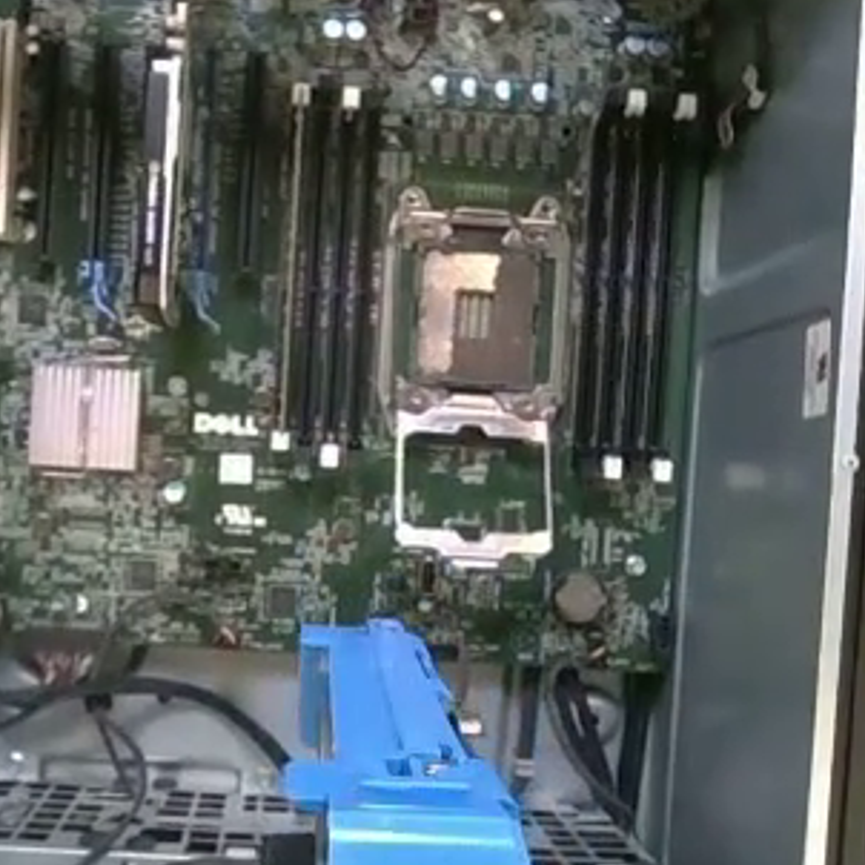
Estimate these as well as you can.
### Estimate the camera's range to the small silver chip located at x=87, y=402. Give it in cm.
I'd say 45.5 centimeters.

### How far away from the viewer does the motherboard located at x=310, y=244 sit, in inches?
It's about 18.1 inches away.

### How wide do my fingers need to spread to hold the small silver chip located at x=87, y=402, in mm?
roughly 43 millimeters

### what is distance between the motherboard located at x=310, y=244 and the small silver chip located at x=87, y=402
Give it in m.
Roughly 0.112 meters.

